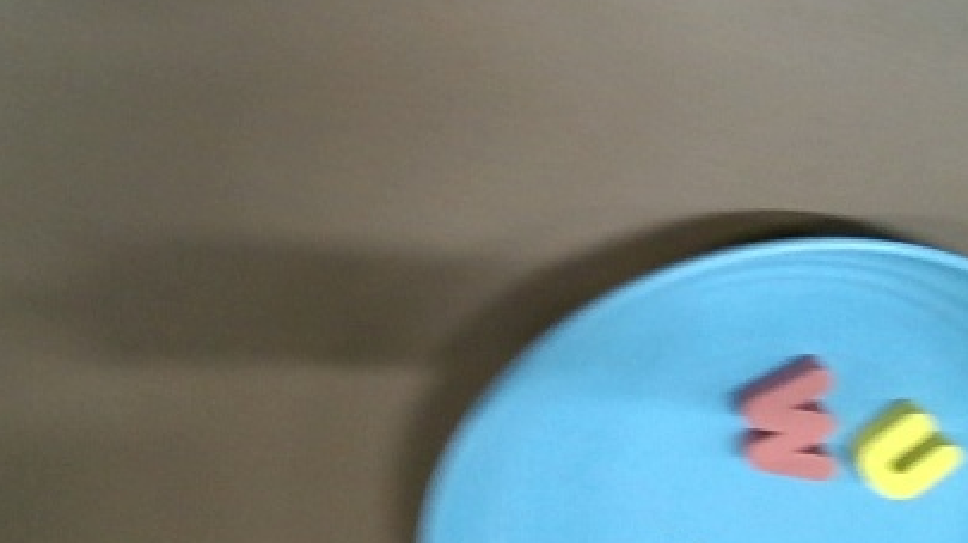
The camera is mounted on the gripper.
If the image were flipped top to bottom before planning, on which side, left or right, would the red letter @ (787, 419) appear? right
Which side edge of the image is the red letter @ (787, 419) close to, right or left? right
